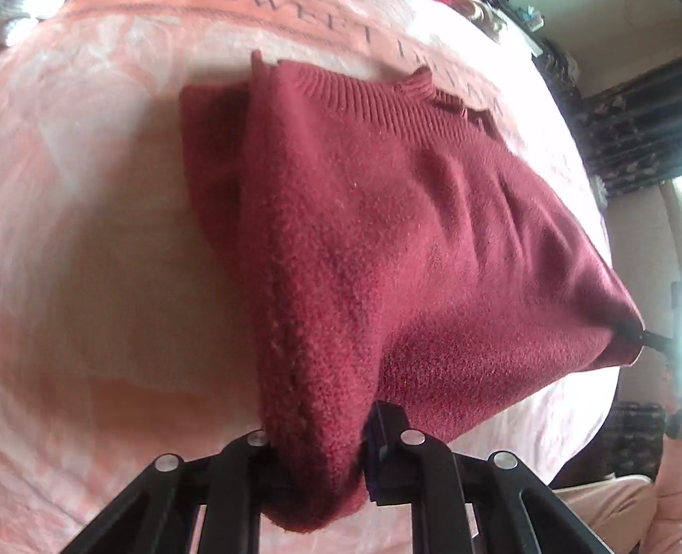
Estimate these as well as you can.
**What is the distance between the camera and the point at 438,474?**
60 millimeters

**the camera and the point at 508,73 less than 800 millimeters apart?**
yes

**Work out how far the point at 393,540 is from the camera's viewpoint.**
165 millimeters

**What distance separates the point at 97,174 from the camera?**
124 millimeters

**Depth reading at the point at 160,94?**
148 millimeters

**How far do you reckon the point at 142,273 is from the point at 97,174?**
66 millimeters

**Distance of the point at 207,269 relative to the point at 508,73?**
599 millimeters

**How far into the scene is the point at 142,273, counting from the camera?**
131 millimeters

